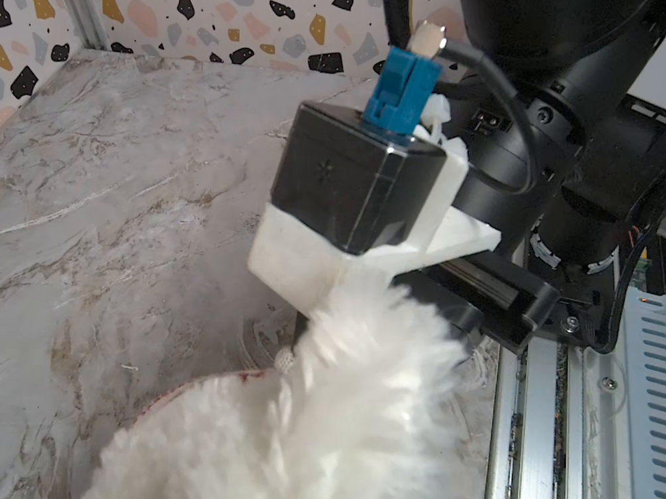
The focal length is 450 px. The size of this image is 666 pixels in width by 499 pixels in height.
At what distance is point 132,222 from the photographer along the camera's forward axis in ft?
1.640

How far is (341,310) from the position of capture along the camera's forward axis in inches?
3.92

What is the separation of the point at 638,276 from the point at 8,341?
1.994ft

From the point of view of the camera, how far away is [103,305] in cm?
42.8

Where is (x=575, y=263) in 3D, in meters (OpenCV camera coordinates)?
(0.212, 0.016, 0.460)

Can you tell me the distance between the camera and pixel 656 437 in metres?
0.380

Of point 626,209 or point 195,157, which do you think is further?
point 195,157

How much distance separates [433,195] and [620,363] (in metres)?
0.369

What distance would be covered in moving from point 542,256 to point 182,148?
16.89 inches

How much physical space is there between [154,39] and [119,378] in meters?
0.633

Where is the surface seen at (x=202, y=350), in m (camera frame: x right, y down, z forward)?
(-0.124, 0.090, 0.402)

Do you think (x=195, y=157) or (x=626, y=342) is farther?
(x=195, y=157)

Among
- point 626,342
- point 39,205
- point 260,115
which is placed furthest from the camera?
point 260,115

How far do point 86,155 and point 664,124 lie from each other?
596mm

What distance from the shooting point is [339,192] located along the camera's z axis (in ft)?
0.359

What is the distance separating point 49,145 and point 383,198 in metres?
0.649

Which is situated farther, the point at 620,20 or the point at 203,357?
the point at 203,357

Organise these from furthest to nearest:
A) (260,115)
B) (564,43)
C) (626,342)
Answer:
(260,115), (626,342), (564,43)

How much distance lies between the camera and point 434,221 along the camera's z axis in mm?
134

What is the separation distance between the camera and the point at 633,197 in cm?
38.0

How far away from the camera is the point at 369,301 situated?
0.343 ft

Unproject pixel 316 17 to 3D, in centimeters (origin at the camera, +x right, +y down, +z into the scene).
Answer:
(-3.3, -32.6, 72.5)

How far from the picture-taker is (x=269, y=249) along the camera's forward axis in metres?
0.120
